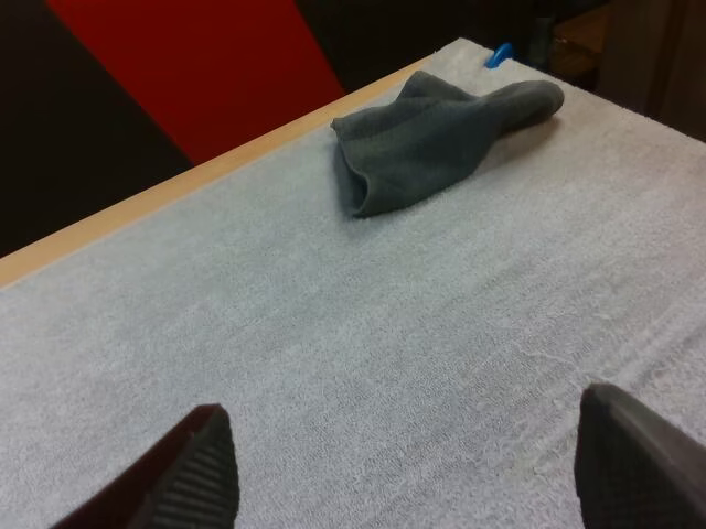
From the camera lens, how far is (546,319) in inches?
20.55

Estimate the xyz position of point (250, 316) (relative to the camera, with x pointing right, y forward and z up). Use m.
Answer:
(-0.095, 0.550, -0.033)

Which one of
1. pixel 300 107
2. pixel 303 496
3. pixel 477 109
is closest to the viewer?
pixel 303 496

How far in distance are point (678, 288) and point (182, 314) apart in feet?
1.31

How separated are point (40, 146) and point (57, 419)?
44.3 cm

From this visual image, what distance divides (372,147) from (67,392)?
0.35m

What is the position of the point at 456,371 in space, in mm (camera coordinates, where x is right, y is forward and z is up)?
(65, 493, -70)

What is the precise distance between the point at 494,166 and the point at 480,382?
0.876 feet

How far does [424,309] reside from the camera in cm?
54.1

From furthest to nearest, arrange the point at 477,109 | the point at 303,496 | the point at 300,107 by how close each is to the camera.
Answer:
1. the point at 300,107
2. the point at 477,109
3. the point at 303,496

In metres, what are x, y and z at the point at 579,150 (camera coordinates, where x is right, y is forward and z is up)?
(0.213, 0.678, 0.127)

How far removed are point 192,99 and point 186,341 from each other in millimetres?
485

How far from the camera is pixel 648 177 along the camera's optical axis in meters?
0.64

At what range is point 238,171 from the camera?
2.284 ft

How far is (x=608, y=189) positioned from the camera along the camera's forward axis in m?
0.63

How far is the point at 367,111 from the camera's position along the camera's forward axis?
693 mm

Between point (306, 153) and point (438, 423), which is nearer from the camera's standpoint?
point (438, 423)

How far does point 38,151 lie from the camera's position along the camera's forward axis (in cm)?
81.1

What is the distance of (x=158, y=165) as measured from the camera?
0.93 metres

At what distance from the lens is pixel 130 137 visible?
88.3 centimetres

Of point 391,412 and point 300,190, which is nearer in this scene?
point 391,412

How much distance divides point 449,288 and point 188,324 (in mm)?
216

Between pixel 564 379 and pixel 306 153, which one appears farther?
pixel 306 153
